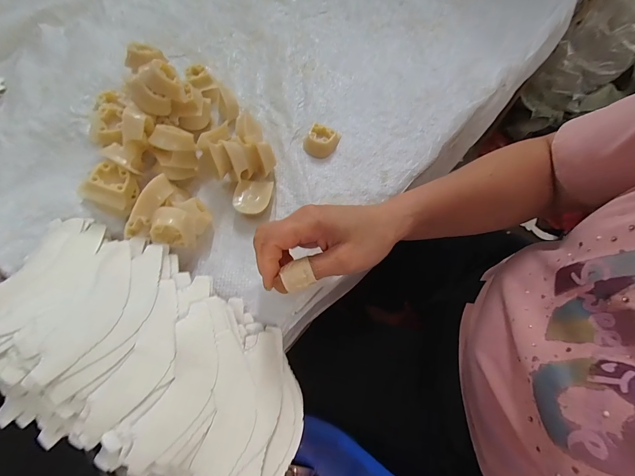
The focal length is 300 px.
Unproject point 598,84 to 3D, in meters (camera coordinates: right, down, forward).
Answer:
(0.927, -0.505, 1.001)

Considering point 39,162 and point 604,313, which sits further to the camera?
point 39,162

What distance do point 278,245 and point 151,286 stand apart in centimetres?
12.5

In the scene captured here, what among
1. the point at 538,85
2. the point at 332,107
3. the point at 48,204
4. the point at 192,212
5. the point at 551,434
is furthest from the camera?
the point at 538,85

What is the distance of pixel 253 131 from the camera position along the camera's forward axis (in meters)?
0.364

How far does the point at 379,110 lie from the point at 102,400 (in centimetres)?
42.1

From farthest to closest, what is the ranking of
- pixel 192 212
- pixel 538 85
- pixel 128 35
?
pixel 538 85, pixel 128 35, pixel 192 212

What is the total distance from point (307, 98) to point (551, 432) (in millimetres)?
414

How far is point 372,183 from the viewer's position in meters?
0.352

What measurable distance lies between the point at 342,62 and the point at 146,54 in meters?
0.254

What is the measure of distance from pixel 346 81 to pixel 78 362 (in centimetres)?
43.4

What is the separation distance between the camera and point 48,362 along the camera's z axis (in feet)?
0.737

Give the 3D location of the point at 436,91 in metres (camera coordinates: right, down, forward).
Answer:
(0.166, -0.205, 0.424)

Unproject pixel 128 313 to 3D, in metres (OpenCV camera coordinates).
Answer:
(-0.153, 0.061, 0.248)

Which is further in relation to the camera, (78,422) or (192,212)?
(192,212)

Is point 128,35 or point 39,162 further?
point 128,35

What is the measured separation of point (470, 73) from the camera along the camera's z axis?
17.45 inches

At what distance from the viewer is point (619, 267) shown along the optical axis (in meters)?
0.192

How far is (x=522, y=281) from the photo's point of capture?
281mm

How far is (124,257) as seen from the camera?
0.904ft

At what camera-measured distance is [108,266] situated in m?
0.273

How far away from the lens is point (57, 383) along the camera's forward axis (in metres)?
0.222

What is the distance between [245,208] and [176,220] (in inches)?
2.72
